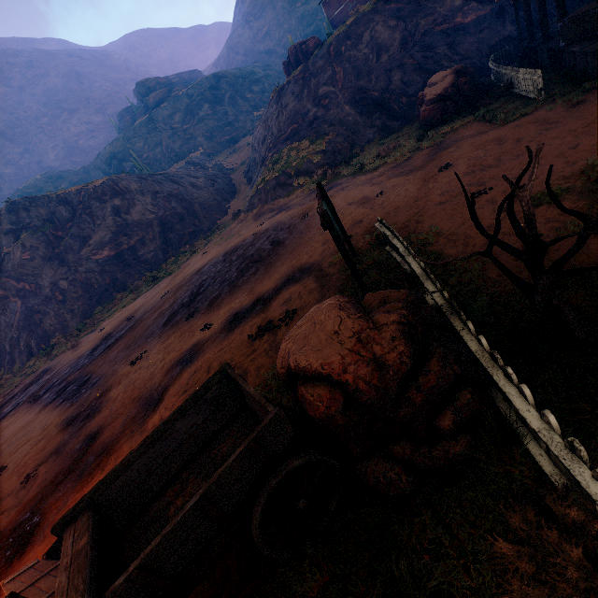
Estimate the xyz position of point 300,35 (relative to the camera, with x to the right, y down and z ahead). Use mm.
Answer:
(290, -54403, 61844)

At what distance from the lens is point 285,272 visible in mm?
10844

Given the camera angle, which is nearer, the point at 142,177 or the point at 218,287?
the point at 218,287

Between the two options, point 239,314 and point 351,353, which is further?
point 239,314

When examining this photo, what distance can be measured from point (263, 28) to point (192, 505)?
294 ft

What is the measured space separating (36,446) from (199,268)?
11937mm

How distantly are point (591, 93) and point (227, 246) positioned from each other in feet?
59.4

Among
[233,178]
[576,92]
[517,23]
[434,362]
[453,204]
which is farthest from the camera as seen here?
[233,178]

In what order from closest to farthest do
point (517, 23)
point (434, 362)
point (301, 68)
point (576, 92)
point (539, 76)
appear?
point (434, 362), point (576, 92), point (539, 76), point (517, 23), point (301, 68)

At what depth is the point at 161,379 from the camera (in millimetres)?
8820

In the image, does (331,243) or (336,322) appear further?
(331,243)

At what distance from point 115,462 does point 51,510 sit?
64.3 inches

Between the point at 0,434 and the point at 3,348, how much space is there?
19.5 metres

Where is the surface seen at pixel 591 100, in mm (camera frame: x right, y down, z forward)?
(8718, -5909, 8898)

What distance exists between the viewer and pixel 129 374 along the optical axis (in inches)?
432

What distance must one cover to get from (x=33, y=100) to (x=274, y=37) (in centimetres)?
6494

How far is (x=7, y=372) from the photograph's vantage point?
82.4 ft

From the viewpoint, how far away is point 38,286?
2711 centimetres

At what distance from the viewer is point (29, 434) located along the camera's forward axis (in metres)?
11.5

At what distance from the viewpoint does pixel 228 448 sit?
13.1 feet

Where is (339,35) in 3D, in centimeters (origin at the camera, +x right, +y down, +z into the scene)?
(343, -2220, 2523)

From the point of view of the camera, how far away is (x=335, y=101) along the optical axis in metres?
24.0

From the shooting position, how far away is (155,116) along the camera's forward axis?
56688 mm
